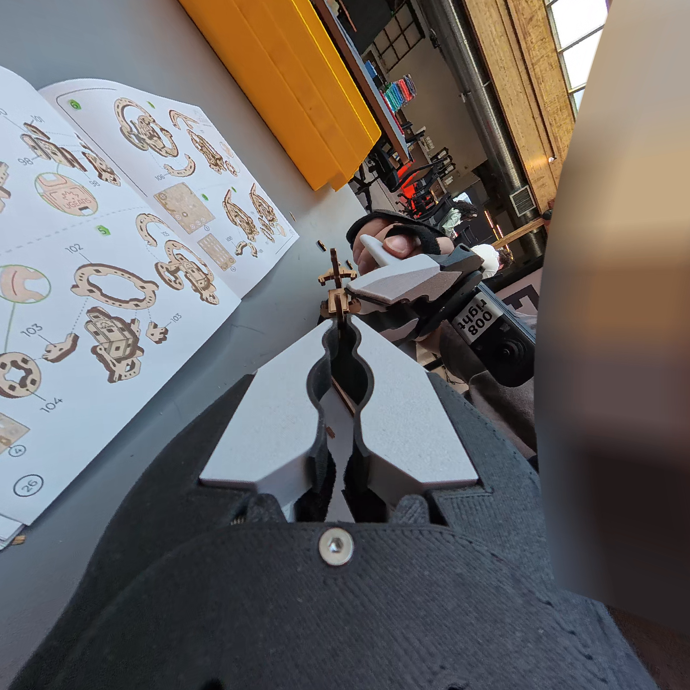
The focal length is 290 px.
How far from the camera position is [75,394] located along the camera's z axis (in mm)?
107

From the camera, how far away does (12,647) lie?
0.080m

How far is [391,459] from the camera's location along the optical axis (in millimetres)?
68

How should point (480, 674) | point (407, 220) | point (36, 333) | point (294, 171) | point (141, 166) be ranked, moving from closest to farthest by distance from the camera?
point (480, 674) < point (36, 333) < point (141, 166) < point (407, 220) < point (294, 171)

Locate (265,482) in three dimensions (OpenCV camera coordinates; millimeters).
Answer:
(-18, 31, 64)

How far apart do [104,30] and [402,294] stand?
0.290 meters

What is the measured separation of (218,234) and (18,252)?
0.109 m

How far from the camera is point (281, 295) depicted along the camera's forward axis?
251mm

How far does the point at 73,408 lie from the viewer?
106 millimetres

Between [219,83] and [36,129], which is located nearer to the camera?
[36,129]

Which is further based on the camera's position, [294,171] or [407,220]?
[294,171]

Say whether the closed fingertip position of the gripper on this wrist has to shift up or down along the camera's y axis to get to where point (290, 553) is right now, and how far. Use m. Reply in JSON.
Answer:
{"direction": "down", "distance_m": 0.050}

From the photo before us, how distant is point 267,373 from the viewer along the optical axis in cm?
9.6

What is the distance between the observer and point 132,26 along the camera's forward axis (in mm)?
236

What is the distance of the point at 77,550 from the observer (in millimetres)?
97

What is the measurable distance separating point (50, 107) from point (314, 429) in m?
0.207

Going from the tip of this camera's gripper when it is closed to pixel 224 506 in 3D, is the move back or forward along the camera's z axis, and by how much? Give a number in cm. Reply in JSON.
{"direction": "back", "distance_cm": 9.3}

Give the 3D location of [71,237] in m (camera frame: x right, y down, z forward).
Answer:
(-0.115, -0.045, 0.121)

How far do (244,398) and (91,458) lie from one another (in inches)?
2.73

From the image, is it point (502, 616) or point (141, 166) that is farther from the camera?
point (141, 166)

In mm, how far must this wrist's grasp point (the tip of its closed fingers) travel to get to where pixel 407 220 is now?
123

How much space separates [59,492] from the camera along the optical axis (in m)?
0.096

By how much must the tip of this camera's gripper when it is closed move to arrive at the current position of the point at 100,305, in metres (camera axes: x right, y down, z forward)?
(-0.102, -0.002, -0.031)

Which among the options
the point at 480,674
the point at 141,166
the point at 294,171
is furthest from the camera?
the point at 294,171

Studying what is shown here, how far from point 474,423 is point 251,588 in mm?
61

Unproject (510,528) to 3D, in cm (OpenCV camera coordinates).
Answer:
(3.2, 3.6, 5.6)

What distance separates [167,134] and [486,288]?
27.6cm
